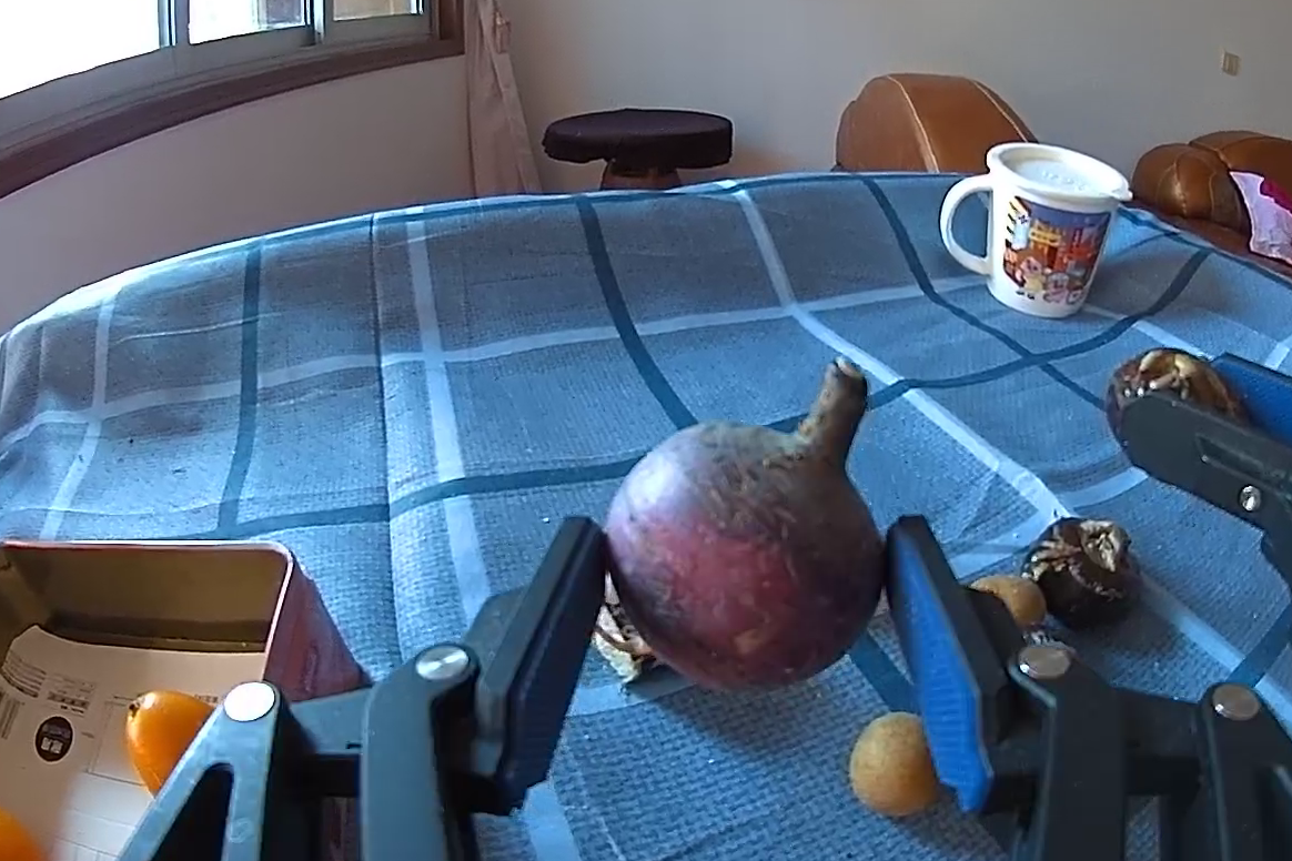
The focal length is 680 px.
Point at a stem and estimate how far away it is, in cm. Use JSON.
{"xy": [834, 414], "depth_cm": 11.5}
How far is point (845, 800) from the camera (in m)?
0.148
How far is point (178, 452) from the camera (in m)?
0.242
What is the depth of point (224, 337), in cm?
28.9
